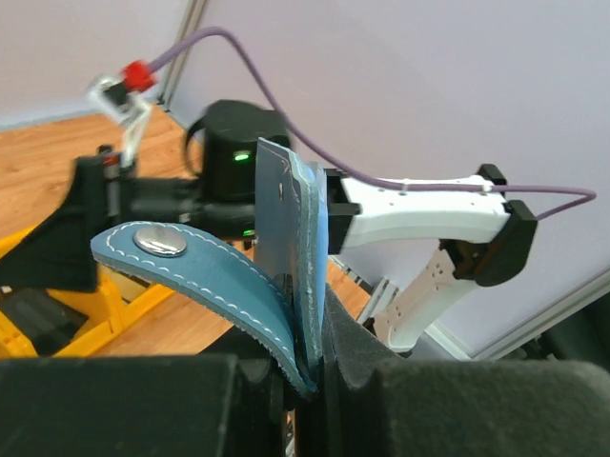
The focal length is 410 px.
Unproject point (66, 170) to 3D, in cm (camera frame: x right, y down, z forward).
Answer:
(-43.0, -10.4, 74.0)

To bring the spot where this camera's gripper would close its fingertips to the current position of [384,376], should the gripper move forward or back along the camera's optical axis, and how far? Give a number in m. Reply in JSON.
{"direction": "back", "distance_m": 0.115}

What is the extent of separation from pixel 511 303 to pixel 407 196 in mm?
613

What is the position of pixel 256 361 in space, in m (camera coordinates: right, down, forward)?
(-0.009, 0.024, 0.075)

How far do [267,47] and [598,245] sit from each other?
780mm

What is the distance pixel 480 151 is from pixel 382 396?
84.4 cm

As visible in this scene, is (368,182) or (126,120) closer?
(126,120)

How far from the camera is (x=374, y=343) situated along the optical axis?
0.084 meters

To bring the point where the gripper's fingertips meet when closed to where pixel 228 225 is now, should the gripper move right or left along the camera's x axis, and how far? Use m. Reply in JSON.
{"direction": "left", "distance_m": 0.063}

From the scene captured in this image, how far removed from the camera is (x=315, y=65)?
87.3 cm

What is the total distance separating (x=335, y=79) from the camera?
0.866 m

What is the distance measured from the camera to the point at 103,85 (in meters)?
0.304

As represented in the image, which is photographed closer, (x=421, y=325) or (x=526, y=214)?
(x=526, y=214)

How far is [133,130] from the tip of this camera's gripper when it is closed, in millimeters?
232

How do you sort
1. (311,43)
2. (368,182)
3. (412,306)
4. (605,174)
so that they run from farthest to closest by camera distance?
(311,43) → (605,174) → (412,306) → (368,182)

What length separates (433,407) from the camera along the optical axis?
0.031 m

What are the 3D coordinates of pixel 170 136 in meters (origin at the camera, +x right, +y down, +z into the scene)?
(-0.314, -0.214, 0.960)

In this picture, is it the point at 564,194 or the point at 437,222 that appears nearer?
the point at 437,222

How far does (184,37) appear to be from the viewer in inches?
37.67

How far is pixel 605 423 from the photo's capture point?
0.100 ft

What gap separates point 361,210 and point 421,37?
53.8 centimetres

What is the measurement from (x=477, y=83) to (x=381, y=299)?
1.633 ft

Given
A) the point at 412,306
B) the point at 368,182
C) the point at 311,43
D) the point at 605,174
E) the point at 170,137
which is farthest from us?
the point at 170,137

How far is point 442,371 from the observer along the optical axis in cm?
3.3

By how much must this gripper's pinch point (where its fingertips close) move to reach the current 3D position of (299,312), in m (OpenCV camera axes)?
(-0.002, -0.002, -0.061)

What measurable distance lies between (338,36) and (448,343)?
72.4 centimetres

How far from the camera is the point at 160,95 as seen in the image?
106.2 centimetres
